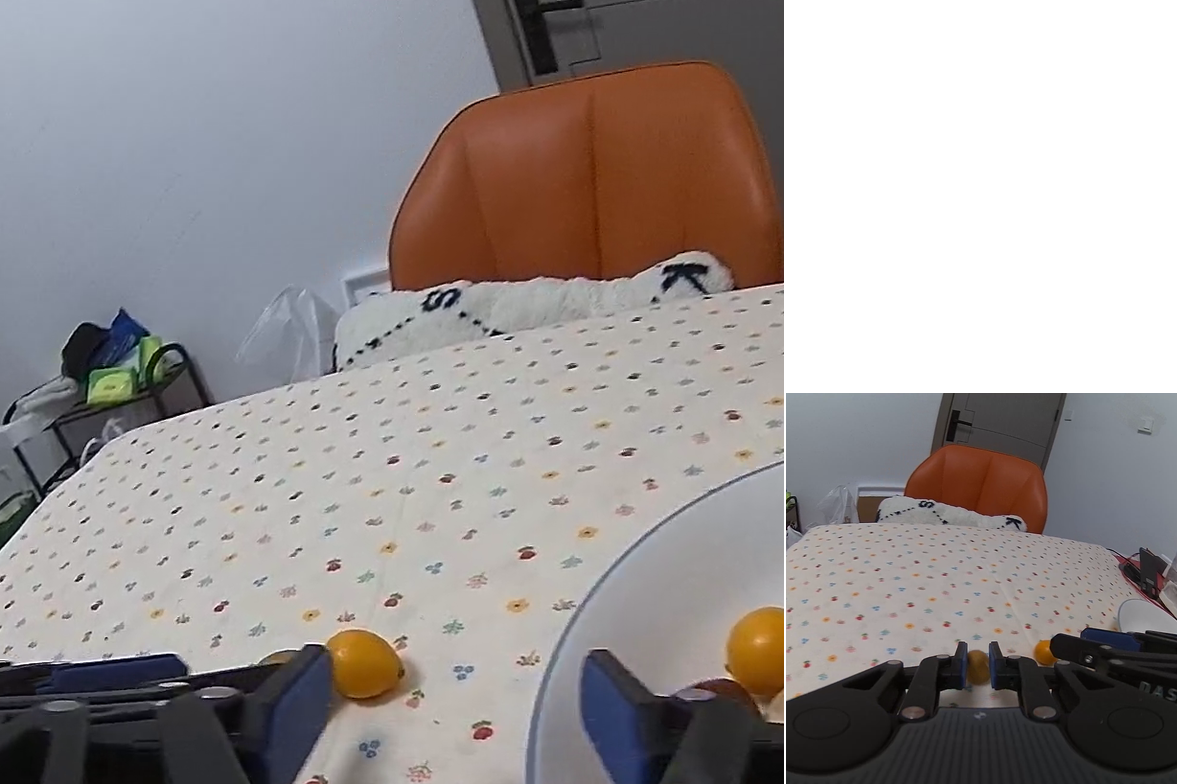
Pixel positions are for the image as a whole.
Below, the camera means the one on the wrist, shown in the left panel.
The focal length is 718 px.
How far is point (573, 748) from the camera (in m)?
0.163
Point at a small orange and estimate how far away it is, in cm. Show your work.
Location: (365, 663)
Opposite edges: (359, 629), (375, 700)
Apparent size = sqrt((375 - 359)^2 + (700 - 629)^2) = 73 px
Real size ≈ 2.5 cm
Distance from the camera = focal length * real size / apparent size = 718 * 2.5 / 73 = 24.6 cm
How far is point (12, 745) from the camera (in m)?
0.073
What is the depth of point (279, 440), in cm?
45.9
